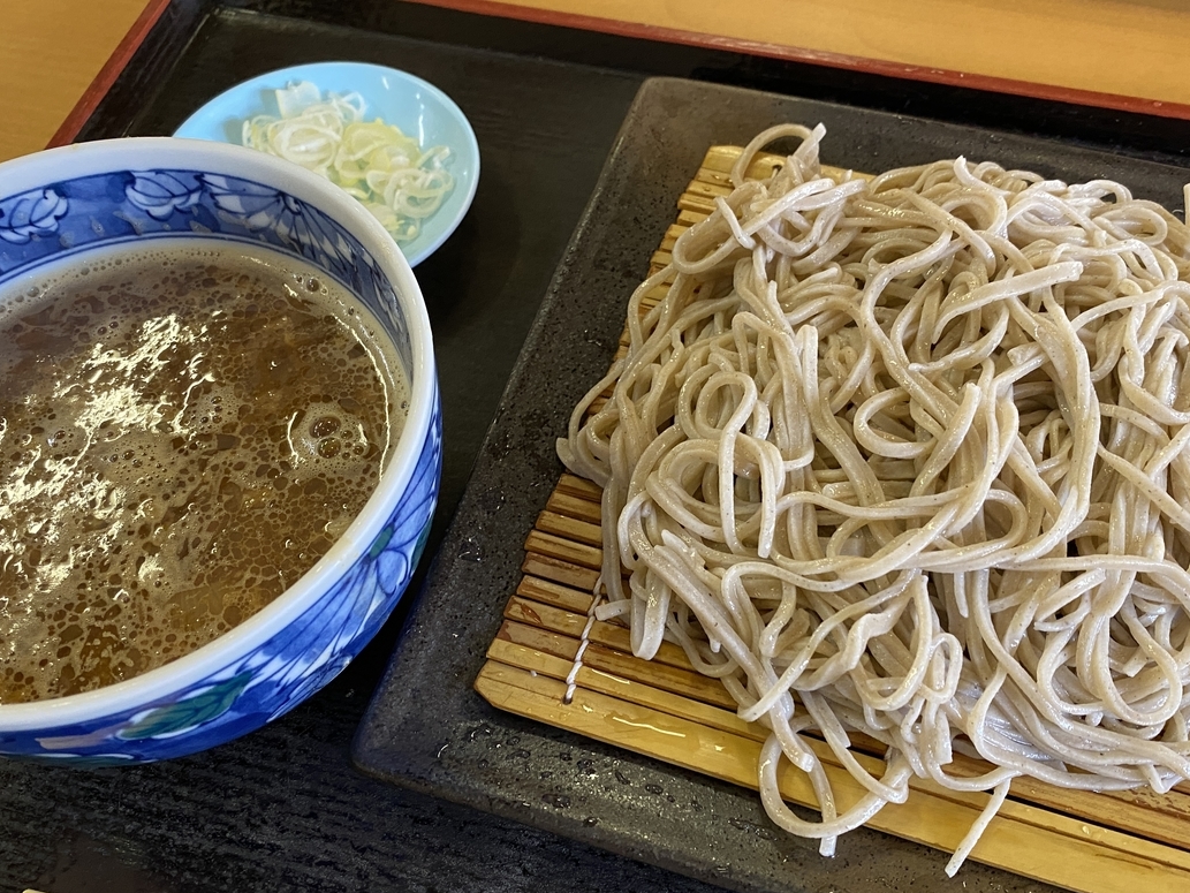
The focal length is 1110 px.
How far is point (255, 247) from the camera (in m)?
0.244
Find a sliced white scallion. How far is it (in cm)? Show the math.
Pixel: (355, 153)
Edge pixels: (258, 115), (440, 201)
Size in the image = sqrt((440 - 258)^2 + (201 - 115)^2) = 201 px
Physical size ≈ 6.1 cm
Distance = focal length * physical size / size in the image = 1110 * 6.1 / 201 = 33.7 cm
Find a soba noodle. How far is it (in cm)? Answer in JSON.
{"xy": [968, 479], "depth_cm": 25.6}
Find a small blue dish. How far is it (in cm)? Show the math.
Pixel: (381, 103)
Edge pixels: (218, 95), (478, 164)
Size in the image = sqrt((478 - 218)^2 + (164 - 95)^2) = 269 px
Physical size ≈ 8.5 cm
Distance = focal length * physical size / size in the image = 1110 * 8.5 / 269 = 35.1 cm
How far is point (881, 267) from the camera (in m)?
0.279
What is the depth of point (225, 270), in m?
0.246
